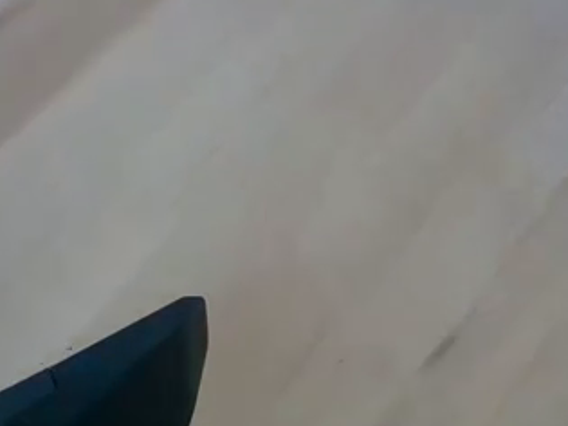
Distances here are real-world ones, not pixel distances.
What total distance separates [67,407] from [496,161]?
29.7 cm

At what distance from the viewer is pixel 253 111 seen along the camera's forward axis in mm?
318

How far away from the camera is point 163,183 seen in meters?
0.308

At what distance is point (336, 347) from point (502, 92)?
174 mm

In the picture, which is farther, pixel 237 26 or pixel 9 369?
pixel 237 26

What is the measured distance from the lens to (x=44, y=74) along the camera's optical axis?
12.35 inches

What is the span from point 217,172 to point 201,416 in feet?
0.402

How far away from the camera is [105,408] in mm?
72

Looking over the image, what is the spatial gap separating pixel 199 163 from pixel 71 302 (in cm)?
9.3

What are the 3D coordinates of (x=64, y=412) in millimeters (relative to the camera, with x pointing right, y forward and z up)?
(-24, 66, -22)

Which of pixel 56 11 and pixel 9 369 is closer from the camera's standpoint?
pixel 9 369

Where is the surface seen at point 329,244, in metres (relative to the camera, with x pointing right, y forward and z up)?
(0.024, 0.308, -0.017)

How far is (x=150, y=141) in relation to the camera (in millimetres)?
311

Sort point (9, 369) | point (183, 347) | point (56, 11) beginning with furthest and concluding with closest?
point (56, 11) → point (9, 369) → point (183, 347)

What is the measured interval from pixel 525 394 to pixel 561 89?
0.177 metres

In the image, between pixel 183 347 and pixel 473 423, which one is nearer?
pixel 183 347

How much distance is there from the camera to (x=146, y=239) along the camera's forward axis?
30.2 cm

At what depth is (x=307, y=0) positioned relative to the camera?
331 mm

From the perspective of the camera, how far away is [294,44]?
1.070 feet

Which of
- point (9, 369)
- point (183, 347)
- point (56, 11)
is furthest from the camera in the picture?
point (56, 11)

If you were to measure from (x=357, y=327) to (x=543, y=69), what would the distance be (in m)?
0.188

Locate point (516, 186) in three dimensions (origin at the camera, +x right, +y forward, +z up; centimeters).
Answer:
(13.2, 32.0, 1.5)

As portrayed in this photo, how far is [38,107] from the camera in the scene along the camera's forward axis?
1.018ft
